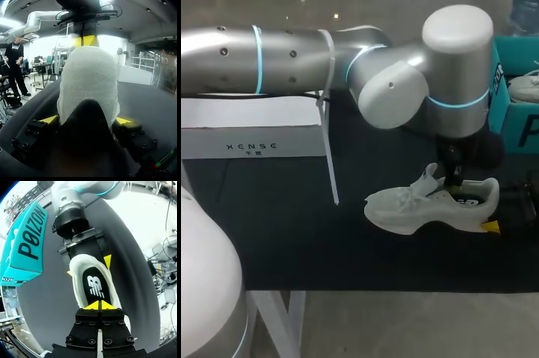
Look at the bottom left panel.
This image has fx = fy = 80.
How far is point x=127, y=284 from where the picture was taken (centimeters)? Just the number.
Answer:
19.9
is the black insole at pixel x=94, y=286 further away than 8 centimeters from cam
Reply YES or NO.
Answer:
YES
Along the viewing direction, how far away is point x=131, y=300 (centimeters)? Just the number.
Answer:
18.8
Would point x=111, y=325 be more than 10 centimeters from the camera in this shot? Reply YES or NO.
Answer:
NO
